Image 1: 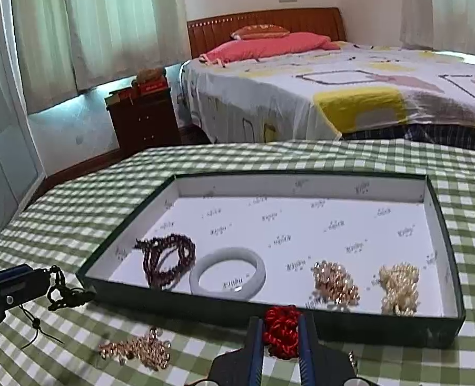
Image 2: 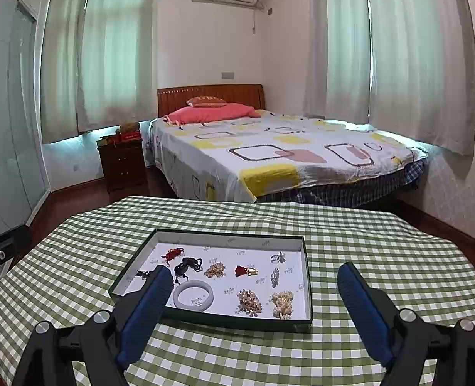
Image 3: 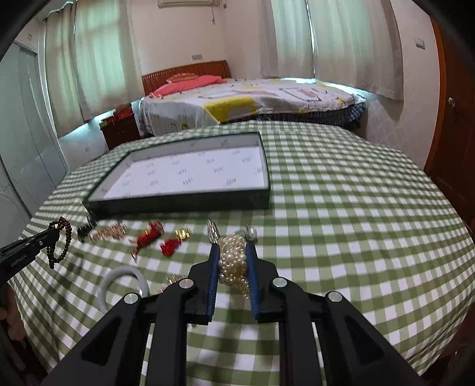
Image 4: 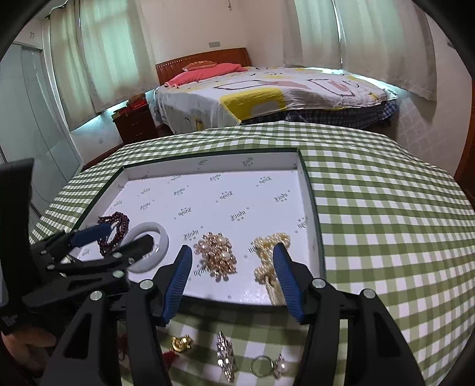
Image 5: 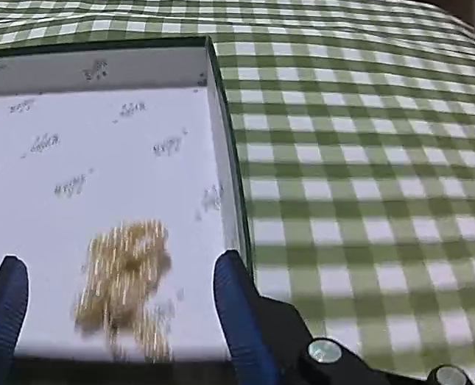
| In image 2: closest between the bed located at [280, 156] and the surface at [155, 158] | bed located at [280, 156] |
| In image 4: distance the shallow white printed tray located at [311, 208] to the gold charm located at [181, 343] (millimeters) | 176 |
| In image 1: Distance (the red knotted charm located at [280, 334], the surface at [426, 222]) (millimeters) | 269 |
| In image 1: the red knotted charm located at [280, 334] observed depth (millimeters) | 107 |
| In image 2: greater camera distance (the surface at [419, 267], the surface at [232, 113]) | surface at [232, 113] |
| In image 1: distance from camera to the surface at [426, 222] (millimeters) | 300 |
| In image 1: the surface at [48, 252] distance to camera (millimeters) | 411 |
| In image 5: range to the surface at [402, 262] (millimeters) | 211 |
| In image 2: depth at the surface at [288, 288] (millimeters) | 383 |
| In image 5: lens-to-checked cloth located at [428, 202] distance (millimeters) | 241 |
